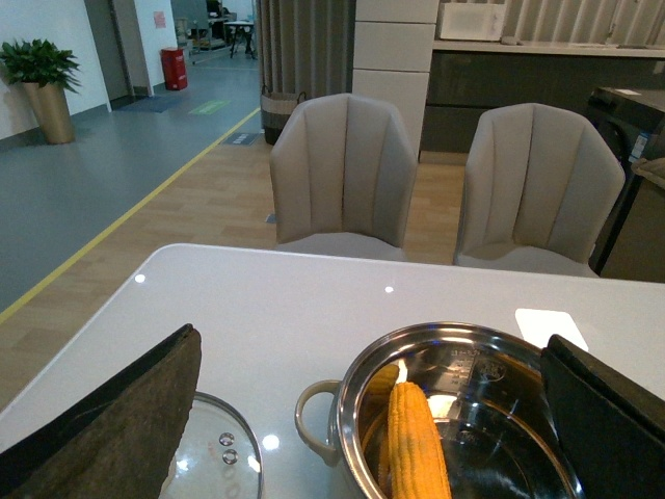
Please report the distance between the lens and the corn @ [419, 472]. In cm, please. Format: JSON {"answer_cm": 30.6}
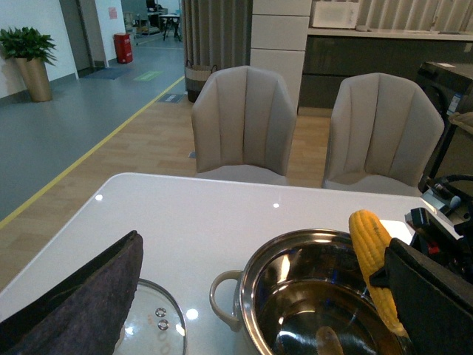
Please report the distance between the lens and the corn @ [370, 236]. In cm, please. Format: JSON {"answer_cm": 32.7}
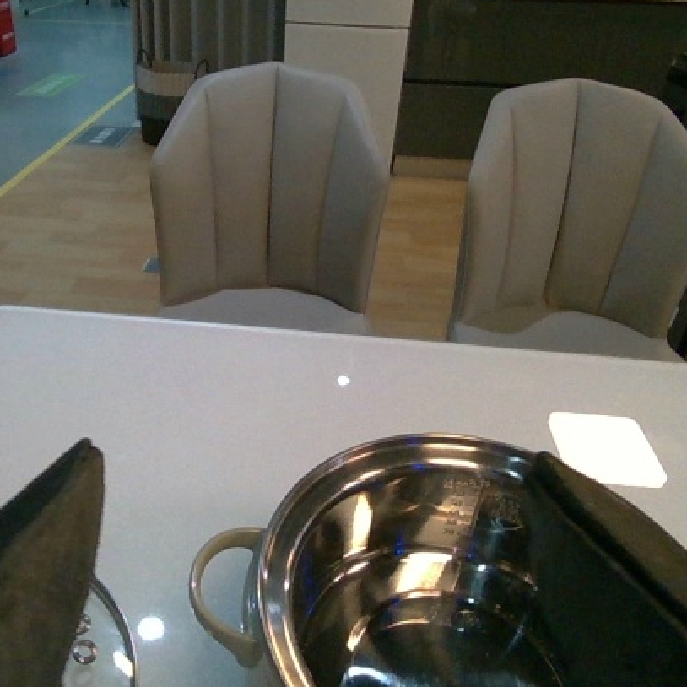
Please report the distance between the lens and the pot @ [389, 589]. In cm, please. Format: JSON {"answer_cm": 42.2}
